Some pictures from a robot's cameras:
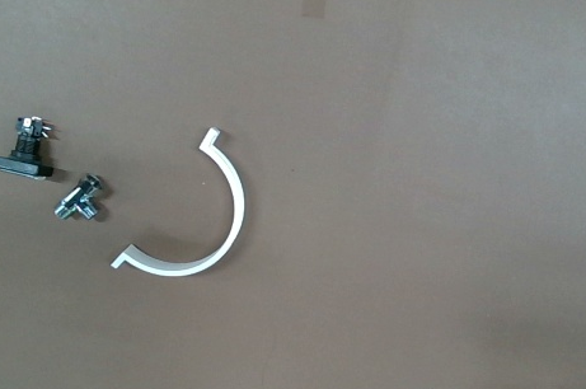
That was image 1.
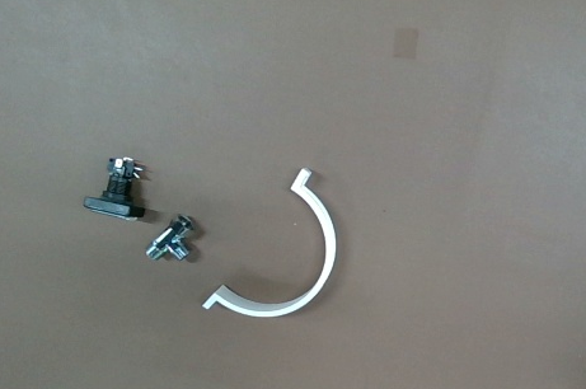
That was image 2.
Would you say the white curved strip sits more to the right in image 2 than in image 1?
yes
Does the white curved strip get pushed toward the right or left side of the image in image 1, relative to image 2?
left
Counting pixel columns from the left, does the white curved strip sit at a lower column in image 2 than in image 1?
no
